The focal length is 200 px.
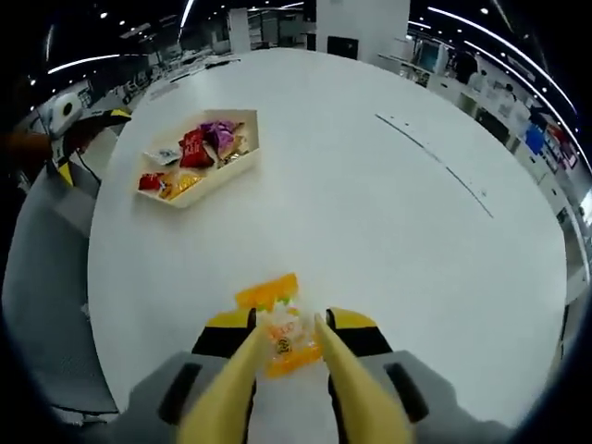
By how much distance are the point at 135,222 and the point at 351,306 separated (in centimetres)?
27.3

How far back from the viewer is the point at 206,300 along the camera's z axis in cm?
15.0

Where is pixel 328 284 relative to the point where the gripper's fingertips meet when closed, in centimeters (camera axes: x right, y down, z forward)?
(1.9, -0.5, 2.8)

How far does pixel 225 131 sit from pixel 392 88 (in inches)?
23.09

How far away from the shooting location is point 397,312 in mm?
137

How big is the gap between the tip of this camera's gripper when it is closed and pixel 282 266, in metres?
0.047

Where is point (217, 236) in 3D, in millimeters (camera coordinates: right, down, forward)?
(-75, 12, 184)

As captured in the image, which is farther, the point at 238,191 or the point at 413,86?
the point at 413,86

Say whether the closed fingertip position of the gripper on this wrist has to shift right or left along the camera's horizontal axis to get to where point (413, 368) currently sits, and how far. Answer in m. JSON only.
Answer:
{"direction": "right", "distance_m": 0.031}

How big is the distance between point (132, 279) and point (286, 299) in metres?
0.175

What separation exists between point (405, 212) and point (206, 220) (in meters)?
0.218

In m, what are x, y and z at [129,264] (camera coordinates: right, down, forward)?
(-0.192, 0.047, 0.167)

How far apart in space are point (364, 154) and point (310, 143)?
0.259 ft

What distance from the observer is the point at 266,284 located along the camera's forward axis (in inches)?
5.76

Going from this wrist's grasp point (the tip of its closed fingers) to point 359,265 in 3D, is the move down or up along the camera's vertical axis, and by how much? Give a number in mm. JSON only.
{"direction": "up", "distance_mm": 20}

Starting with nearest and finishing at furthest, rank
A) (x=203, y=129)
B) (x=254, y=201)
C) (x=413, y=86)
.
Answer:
(x=254, y=201) < (x=203, y=129) < (x=413, y=86)

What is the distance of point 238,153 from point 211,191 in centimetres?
6.1

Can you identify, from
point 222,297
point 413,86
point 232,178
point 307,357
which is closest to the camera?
point 307,357

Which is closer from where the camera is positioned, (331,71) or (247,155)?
(247,155)

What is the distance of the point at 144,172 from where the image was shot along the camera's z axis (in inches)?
8.88

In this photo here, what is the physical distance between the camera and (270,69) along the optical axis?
0.570 meters

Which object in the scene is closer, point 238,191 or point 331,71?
point 238,191

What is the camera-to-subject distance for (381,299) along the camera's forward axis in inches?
5.70

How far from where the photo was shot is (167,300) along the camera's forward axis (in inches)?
5.83

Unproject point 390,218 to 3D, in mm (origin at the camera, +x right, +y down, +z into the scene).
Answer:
(104, -6, 188)

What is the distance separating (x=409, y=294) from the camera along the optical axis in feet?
0.471

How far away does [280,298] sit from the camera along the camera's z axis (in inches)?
5.43
